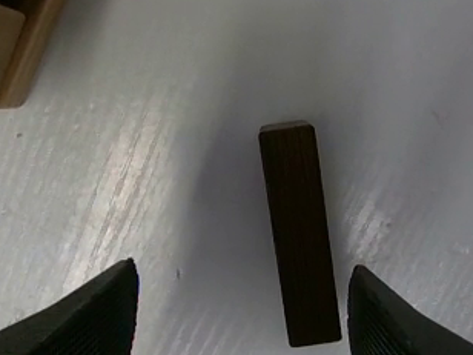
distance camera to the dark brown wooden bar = 6 inches
